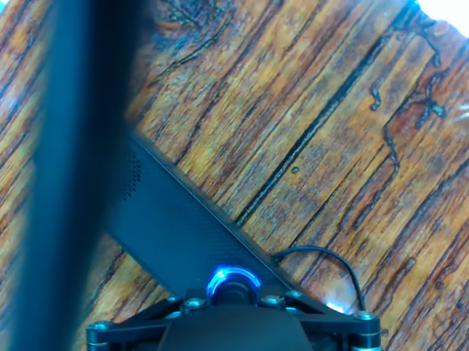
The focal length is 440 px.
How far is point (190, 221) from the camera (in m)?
0.286
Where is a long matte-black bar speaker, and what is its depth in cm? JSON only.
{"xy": [179, 235], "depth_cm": 28.7}
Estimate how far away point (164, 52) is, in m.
0.348
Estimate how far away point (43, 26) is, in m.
0.349
